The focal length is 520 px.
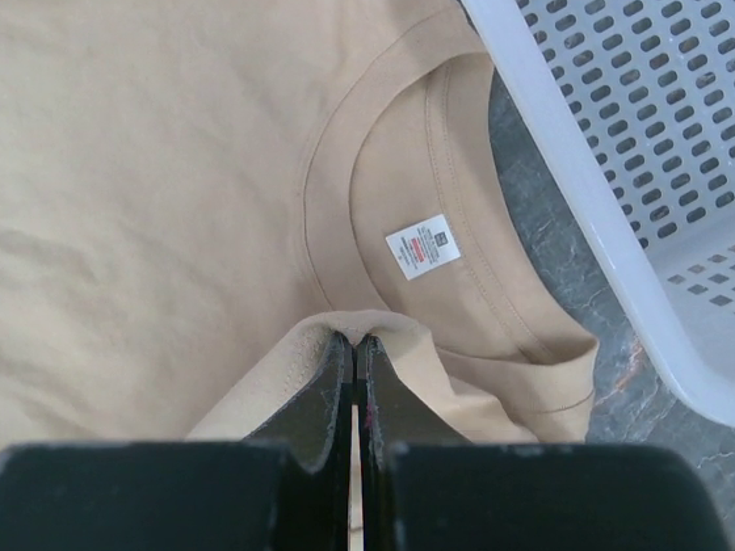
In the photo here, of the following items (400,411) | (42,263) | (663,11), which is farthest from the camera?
(42,263)

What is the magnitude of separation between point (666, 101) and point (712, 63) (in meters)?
0.028

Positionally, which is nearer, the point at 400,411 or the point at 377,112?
the point at 400,411

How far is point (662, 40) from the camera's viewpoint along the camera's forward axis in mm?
250

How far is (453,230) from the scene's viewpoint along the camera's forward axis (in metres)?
0.264

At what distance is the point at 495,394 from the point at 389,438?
0.210 meters

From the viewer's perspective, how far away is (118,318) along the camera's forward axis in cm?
27.2

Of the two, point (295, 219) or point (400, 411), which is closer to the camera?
point (400, 411)

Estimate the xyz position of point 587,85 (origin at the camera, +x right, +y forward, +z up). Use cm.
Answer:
(10.9, 25.3, 9.4)

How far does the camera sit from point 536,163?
0.262 metres

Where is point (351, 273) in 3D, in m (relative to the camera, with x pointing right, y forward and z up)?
(-0.009, 0.268, 0.001)

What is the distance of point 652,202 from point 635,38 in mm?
81

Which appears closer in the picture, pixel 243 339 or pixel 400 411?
pixel 400 411

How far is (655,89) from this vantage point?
25.2 centimetres

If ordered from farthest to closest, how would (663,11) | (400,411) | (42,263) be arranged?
(42,263), (663,11), (400,411)

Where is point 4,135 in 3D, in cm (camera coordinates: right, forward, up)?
(-19.0, 26.4, 7.3)

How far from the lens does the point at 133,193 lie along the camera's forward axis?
265 mm

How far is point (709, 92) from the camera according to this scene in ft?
0.826

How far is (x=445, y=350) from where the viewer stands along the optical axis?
27.0cm

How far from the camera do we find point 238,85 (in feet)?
0.851

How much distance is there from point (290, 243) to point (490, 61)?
0.136 metres

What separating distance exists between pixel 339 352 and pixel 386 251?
0.479ft

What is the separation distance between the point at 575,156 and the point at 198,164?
0.186 metres
